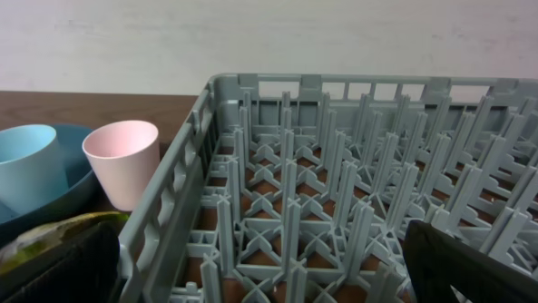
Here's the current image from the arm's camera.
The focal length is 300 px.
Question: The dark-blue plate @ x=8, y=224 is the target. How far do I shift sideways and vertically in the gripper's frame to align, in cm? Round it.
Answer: 22 to the left, then 11 down

